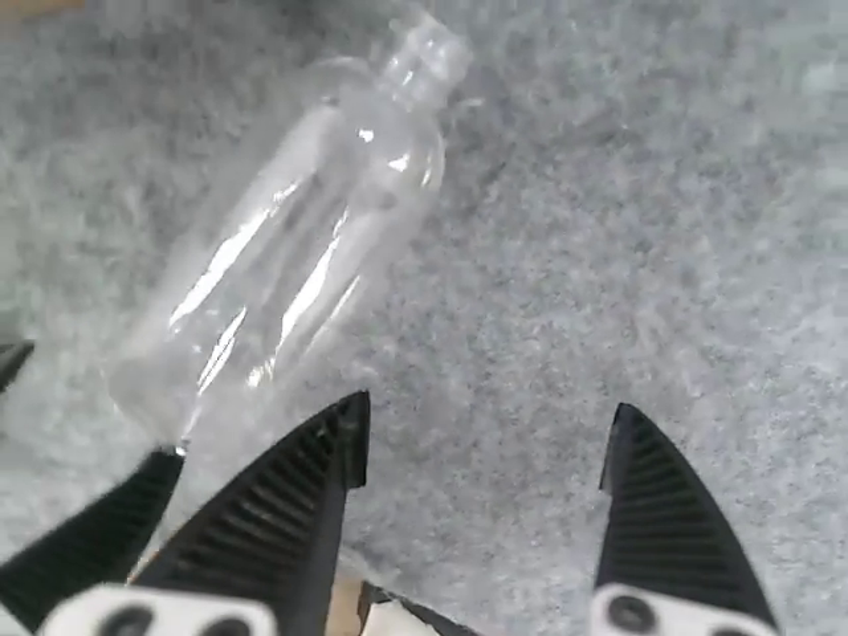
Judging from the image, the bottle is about 5.7 inches long.
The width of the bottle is 1.8 inches.
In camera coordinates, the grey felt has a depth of 6.3 inches.
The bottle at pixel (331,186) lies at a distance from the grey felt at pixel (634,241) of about 3.2 inches.
